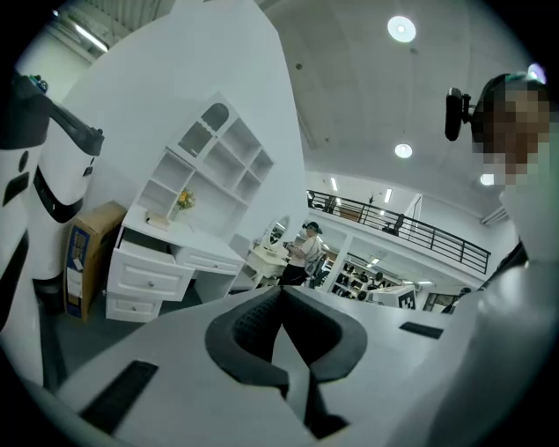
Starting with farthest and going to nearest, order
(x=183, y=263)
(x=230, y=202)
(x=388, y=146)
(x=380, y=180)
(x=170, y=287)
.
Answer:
(x=380, y=180)
(x=388, y=146)
(x=230, y=202)
(x=183, y=263)
(x=170, y=287)

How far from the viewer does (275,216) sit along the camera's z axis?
2573 millimetres

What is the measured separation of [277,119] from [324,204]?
422.3cm

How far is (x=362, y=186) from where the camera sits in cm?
504.1

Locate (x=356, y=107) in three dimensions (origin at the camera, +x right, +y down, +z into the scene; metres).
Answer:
(2.383, -3.627, 2.993)

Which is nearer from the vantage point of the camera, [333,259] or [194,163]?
[194,163]

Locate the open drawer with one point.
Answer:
(143, 246)

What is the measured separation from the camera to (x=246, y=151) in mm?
1550

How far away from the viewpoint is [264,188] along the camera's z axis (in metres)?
2.108

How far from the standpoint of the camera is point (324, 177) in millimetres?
5750

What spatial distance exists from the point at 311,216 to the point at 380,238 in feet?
9.079

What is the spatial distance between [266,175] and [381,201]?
561.6cm

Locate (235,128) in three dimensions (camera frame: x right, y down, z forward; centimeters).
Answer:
(-51.0, -109.2, 129.9)

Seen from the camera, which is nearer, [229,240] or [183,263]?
[183,263]

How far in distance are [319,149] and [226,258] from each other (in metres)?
5.630

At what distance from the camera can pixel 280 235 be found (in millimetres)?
2871

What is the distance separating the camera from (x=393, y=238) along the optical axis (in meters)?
3.806

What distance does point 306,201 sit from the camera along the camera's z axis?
3.462m
